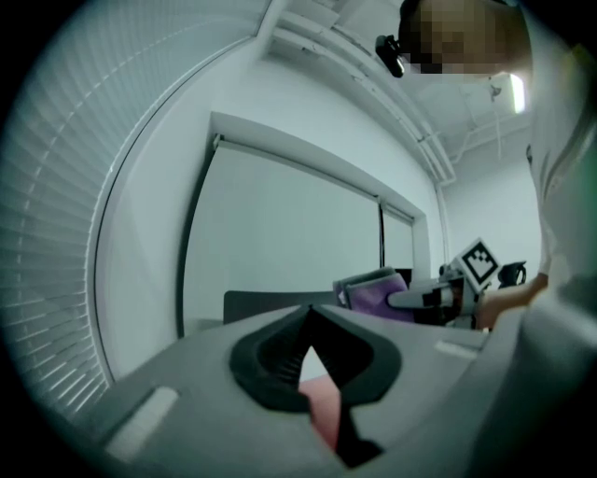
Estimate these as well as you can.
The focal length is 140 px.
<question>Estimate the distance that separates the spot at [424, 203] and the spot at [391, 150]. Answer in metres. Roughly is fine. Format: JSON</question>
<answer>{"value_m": 0.85}</answer>
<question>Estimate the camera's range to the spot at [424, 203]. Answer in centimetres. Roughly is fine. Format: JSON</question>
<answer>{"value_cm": 151}</answer>
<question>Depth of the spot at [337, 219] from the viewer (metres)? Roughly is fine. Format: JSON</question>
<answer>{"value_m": 0.93}</answer>
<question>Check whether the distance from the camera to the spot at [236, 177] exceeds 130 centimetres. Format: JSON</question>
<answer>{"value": false}</answer>
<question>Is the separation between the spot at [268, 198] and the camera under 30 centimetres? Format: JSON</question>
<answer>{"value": false}</answer>
